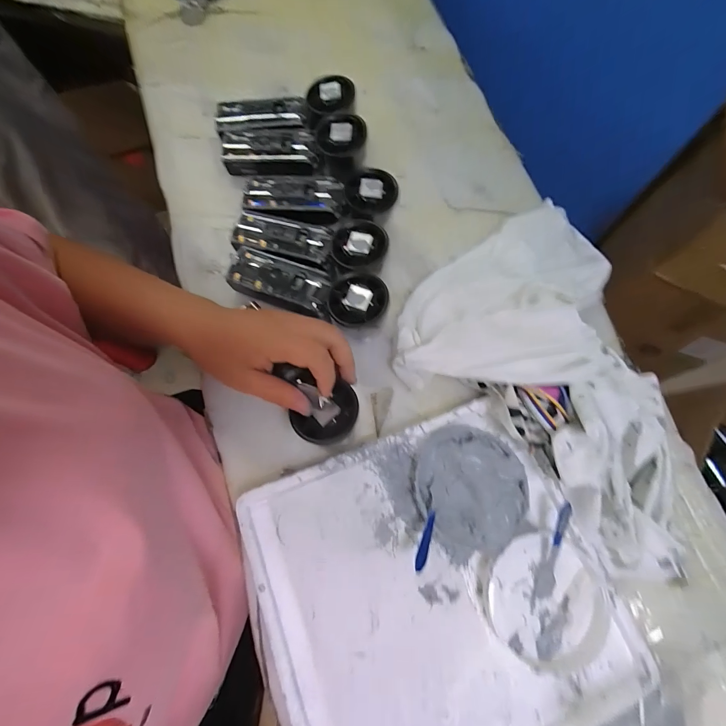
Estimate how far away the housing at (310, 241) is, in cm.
38.3
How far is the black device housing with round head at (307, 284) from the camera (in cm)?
36.3
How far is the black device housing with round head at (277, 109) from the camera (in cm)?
42.9
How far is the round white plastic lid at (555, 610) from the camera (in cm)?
29.5
